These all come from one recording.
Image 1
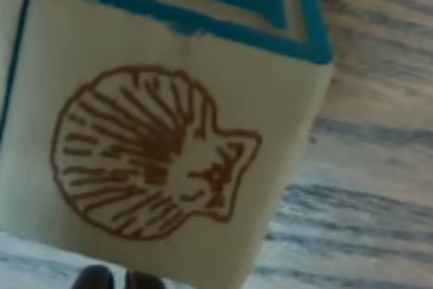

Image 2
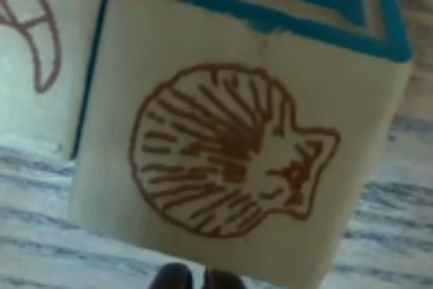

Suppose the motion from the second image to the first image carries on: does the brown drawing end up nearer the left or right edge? left
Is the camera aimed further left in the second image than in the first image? yes
